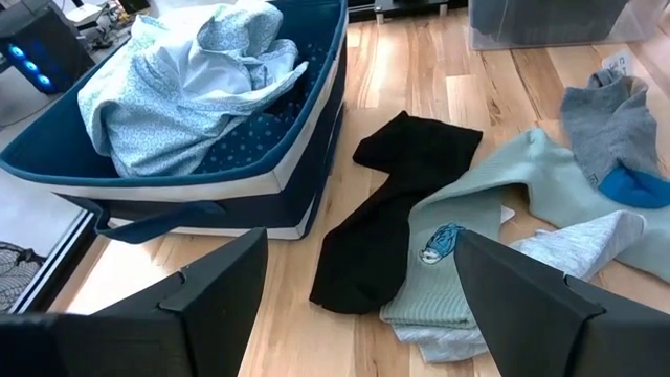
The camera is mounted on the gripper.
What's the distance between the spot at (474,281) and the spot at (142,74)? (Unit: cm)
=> 31.9 centimeters
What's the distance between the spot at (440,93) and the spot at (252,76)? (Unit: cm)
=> 24.6 centimeters
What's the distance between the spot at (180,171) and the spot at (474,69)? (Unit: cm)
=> 39.6 centimeters
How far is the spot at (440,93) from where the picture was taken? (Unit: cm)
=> 44.4 centimeters
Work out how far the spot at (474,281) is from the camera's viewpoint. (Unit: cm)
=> 9.5 centimeters
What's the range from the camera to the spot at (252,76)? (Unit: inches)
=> 12.9 inches
